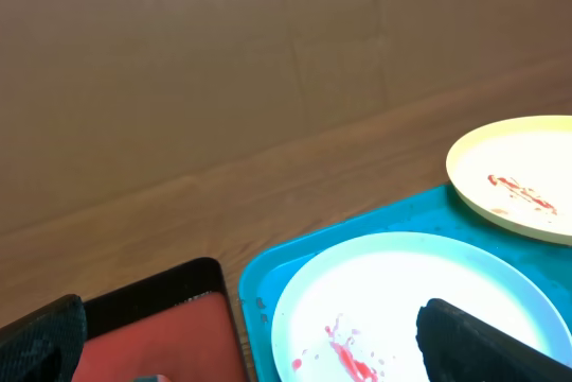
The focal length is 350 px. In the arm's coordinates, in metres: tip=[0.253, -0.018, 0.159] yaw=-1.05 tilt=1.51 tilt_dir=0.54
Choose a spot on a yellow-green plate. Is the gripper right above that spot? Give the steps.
Yellow-green plate: pixel (528, 174)
Spot straight below the gripper: below the image
Offset right in the image ≈ 0.246 m
Offset up in the image ≈ 0.243 m
Image right, in the arm's axes = (cos(yaw), sin(yaw)) = (cos(-1.05), sin(-1.05)) = (0.498, -0.867)
Image up, in the arm's axes = (-sin(yaw), cos(yaw)) = (0.867, 0.498)
Move = offset right × image right + offset up × image up = 0.246 × (0.498, -0.867) + 0.243 × (0.867, 0.498) = (0.333, -0.092) m
Goal = tip + move = (0.253, -0.018) + (0.333, -0.092) = (0.586, -0.110) m
Length of the move = √(0.333² + (-0.092)²) = 0.345 m
Lined up (within 0.02 m)? 0.345 ≥ 0.02, so no
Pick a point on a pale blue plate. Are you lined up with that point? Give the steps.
Pale blue plate: pixel (411, 297)
Spot straight below the gripper: below the image
Offset right in the image ≈ 0.088 m
Offset up in the image ≈ 0.131 m
Image right, in the arm's axes = (cos(yaw), sin(yaw)) = (cos(-1.05), sin(-1.05)) = (0.498, -0.867)
Image up, in the arm's axes = (-sin(yaw), cos(yaw)) = (0.867, 0.498)
Move = offset right × image right + offset up × image up = 0.088 × (0.498, -0.867) + 0.131 × (0.867, 0.498) = (0.157, -0.011) m
Goal = tip + move = (0.253, -0.018) + (0.157, -0.011) = (0.410, -0.029) m
Length of the move = √(0.157² + (-0.011)²) = 0.157 m
Lined up (within 0.02 m)? 0.157 ≥ 0.02, so no
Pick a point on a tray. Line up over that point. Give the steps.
Tray: pixel (263, 275)
Spot straight below the gripper: below the image
Offset right in the image ≈ -0.033 m
Offset up in the image ≈ 0.190 m
Image right, in the arm's axes = (cos(yaw), sin(yaw)) = (cos(-1.05), sin(-1.05)) = (0.498, -0.867)
Image up, in the arm's axes = (-sin(yaw), cos(yaw)) = (0.867, 0.498)
Move = offset right × image right + offset up × image up = -0.033 × (0.498, -0.867) + 0.190 × (0.867, 0.498) = (0.148, 0.123) m
Goal = tip + move = (0.253, -0.018) + (0.148, 0.123) = (0.401, 0.105) m
Length of the move = √(0.148² + 0.123²) = 0.192 m
Lined up already (within 0.02 m)? 0.192 ≥ 0.02, so no
